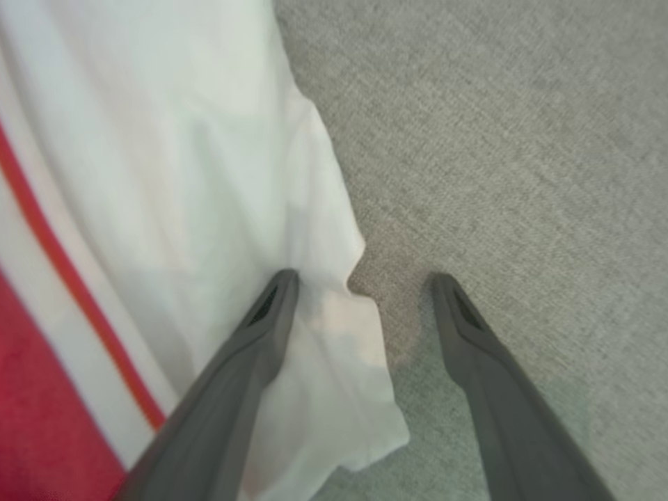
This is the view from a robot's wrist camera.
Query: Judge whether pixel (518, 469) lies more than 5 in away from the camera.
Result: No.
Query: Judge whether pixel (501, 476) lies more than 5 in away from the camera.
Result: No.
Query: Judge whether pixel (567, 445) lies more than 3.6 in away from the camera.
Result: No.
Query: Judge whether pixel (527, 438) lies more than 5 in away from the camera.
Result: No.
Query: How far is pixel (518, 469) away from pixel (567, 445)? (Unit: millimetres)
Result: Approximately 9 mm.
